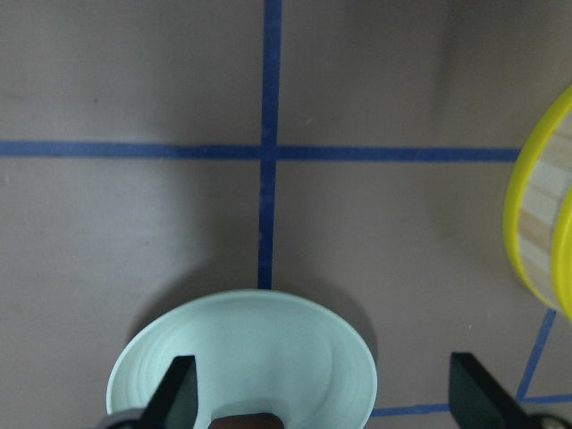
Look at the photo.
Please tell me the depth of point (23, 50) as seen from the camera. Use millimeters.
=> That's 220 mm.
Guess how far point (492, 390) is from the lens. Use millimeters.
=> Estimated at 119 mm.
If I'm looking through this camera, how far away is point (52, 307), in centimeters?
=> I'd estimate 28.5 cm.
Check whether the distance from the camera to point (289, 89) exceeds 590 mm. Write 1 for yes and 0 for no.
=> 0
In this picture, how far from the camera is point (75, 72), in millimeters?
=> Maybe 228 mm.
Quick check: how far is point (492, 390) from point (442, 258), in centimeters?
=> Around 19.7 cm.
